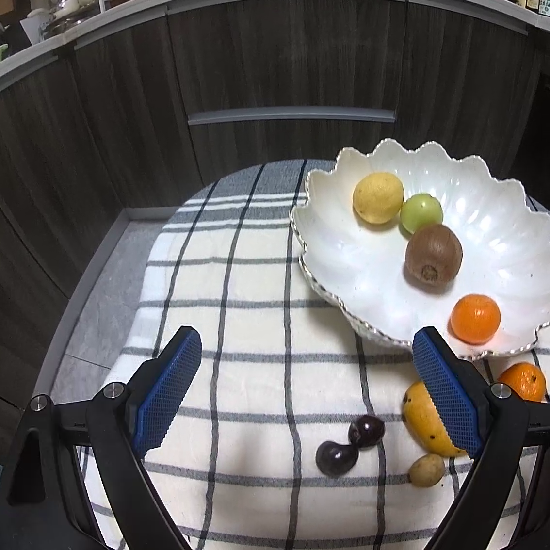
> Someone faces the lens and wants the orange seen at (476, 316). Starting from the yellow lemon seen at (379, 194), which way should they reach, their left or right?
left
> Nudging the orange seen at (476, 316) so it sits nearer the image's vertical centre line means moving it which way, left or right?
left
